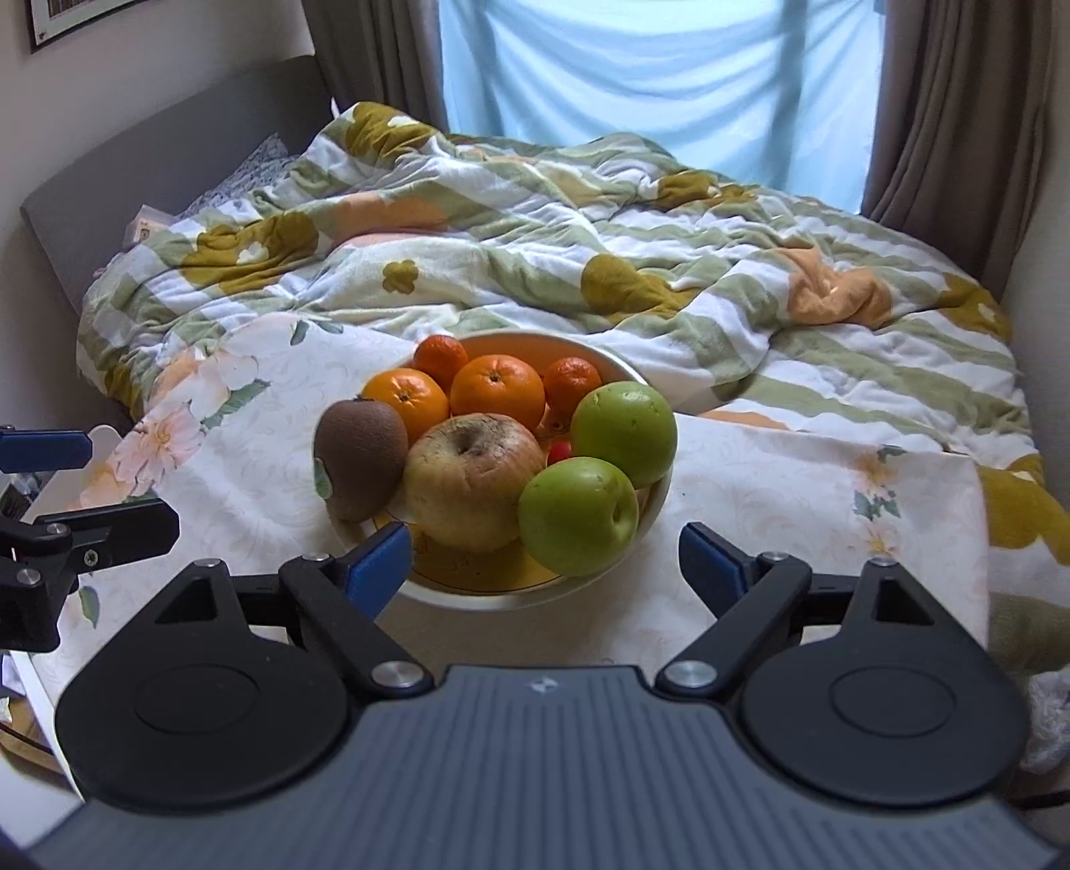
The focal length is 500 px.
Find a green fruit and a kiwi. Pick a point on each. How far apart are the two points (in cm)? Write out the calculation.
Green fruit: pixel (622, 424), depth ≈ 22.8 cm
Kiwi: pixel (362, 442), depth ≈ 22.8 cm
Gap in the image plane ≈ 12.3 cm
Depth gap = 22.8 − 22.8 = 0.0 cm
Straight-line distance = √(gap in the image plane² + depth gap²) = √(12.3² + 0.0²) = 12.3 cm
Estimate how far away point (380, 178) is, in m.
0.954
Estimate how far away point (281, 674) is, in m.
0.051
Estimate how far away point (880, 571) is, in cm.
7.8
